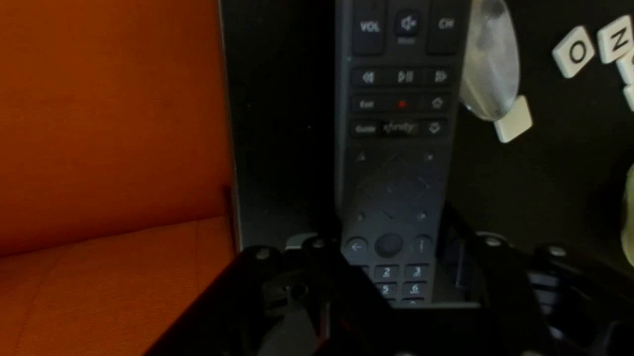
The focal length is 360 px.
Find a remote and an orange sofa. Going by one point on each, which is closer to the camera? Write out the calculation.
Remote: at (396, 168), depth ≈ 13.6 cm
Orange sofa: at (114, 123), depth ≈ 54.5 cm
Depths: 13.6 < 54.5
Closer: remote
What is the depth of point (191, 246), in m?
0.57
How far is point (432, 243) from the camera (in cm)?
15.0
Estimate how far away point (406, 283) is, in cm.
15.5
